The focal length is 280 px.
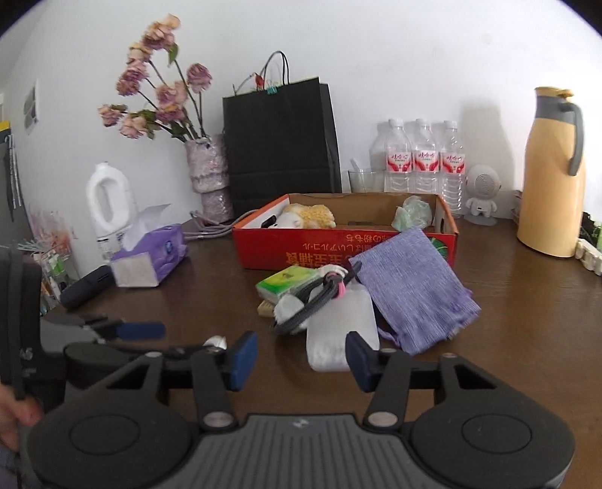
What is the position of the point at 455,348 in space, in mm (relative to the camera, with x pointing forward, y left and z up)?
(251, -153, -84)

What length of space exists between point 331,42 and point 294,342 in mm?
661

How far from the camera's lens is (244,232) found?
0.416 metres

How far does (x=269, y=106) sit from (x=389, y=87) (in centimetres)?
28.1

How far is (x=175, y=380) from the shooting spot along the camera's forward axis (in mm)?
77

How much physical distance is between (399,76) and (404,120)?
111mm

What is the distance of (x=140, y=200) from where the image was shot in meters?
0.885

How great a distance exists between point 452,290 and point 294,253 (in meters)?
0.227

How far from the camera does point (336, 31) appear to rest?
49.4 centimetres

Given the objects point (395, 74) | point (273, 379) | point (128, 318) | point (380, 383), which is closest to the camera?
point (380, 383)

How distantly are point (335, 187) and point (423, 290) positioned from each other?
404 millimetres

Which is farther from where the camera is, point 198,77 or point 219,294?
point 198,77

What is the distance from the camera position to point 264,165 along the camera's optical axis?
2.001ft

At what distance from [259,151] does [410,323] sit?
0.511 m

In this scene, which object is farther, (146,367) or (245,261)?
(245,261)

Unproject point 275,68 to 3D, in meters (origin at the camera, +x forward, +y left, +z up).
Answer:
(0.577, 0.076, 0.498)

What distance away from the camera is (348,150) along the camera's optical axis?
2.109 feet

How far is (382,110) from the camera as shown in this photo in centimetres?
56.7

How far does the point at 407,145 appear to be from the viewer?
1.832 ft

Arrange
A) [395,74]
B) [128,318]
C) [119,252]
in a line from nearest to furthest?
[128,318]
[119,252]
[395,74]

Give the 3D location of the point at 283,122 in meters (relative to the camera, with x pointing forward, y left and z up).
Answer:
(0.553, 0.048, 0.314)

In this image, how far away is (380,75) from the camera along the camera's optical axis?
526 mm

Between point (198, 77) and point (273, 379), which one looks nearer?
point (273, 379)
